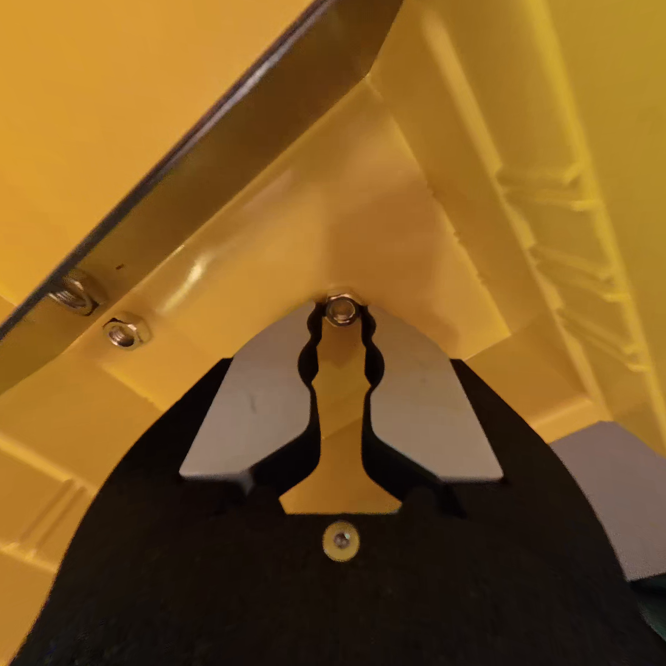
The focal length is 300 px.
depth of the spot at (366, 406) (mm): 78
the spot at (291, 136) observed depth (mm): 105
measured depth of the spot at (164, 507) (mm): 58
viewer distance to the spot at (598, 33) (mm): 37
measured distance the spot at (164, 507) to the spot at (149, 145) (mm): 123
far object the spot at (469, 397) vs the spot at (149, 145): spot at (149, 145)
the spot at (379, 80) camera range (mm): 101
